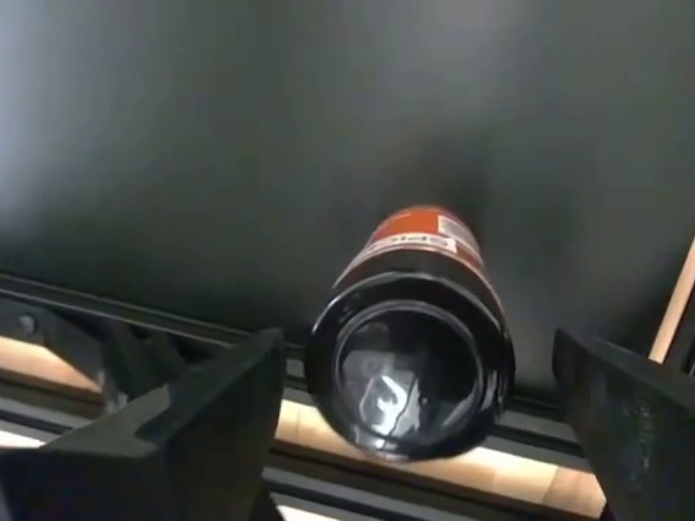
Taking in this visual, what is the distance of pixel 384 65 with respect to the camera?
0.585 feet

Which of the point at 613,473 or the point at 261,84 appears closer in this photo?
the point at 613,473

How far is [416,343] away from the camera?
9.1 centimetres

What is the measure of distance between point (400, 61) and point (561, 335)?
122mm

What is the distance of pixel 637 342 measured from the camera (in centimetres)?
18.8

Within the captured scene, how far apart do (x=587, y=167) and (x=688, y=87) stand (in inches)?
1.73

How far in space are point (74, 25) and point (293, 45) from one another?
0.090m

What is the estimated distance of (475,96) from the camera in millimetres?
175

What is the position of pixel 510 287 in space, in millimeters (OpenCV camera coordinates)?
(68, 11, 191)

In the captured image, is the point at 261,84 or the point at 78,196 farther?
the point at 78,196

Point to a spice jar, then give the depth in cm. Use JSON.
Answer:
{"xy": [416, 255], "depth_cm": 10.3}

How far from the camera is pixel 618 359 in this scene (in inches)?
3.21

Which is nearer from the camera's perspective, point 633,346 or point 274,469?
point 633,346

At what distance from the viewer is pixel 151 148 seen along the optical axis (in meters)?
0.203

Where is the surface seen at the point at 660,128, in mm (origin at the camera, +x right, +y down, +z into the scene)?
(117, -50, 167)

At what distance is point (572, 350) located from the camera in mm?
93

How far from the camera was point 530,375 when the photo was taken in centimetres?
19.9

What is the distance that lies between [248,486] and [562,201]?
153mm
